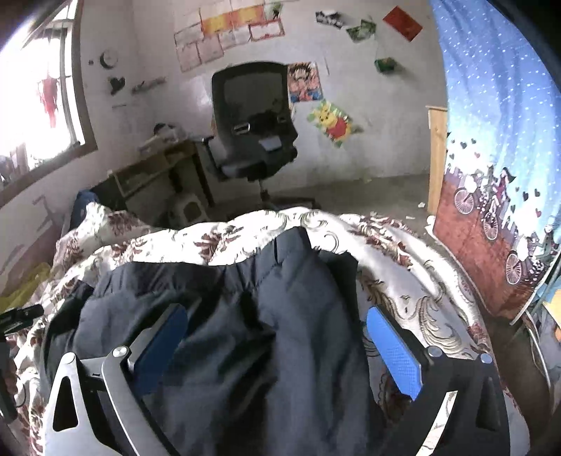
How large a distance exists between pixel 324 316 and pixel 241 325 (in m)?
0.080

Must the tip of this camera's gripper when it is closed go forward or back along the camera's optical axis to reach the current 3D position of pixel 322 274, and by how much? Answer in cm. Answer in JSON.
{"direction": "forward", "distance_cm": 6.8}

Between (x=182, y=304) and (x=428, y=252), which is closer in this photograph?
(x=182, y=304)

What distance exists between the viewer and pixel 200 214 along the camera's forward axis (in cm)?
169.2

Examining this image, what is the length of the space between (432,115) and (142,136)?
2150 millimetres

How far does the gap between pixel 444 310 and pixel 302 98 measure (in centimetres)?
179.4

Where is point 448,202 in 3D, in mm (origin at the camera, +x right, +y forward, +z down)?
(697, 661, -168)

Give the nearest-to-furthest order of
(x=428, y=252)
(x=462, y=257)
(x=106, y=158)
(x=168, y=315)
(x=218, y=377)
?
(x=168, y=315)
(x=218, y=377)
(x=428, y=252)
(x=462, y=257)
(x=106, y=158)

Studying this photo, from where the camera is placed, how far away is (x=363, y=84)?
131.1cm

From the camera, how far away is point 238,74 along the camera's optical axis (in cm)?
73.2

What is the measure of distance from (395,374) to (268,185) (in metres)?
1.972

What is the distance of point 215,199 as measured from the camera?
6.692 feet

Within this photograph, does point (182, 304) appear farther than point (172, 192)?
No

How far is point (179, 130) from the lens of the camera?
63.15 inches

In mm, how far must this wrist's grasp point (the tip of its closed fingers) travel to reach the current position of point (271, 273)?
97

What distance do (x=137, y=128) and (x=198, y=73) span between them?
0.705 m

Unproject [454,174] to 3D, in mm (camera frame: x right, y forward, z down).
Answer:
(685, 589, -266)

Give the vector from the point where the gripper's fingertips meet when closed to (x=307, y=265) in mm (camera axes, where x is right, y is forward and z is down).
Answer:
(27, 75, -15)

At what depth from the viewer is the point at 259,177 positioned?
1104mm

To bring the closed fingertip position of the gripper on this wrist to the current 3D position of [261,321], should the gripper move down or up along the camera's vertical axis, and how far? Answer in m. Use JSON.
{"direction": "down", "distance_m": 0.041}

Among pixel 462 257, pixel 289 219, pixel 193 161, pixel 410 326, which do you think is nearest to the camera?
pixel 410 326

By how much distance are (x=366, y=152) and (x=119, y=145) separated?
6.741ft

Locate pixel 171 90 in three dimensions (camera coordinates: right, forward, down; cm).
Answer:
(-96.4, 139.3, -137.8)

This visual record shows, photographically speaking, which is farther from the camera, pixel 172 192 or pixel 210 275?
pixel 172 192

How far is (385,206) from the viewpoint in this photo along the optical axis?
1.376 m

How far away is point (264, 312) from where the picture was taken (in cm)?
21.0

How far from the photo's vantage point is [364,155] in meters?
1.690
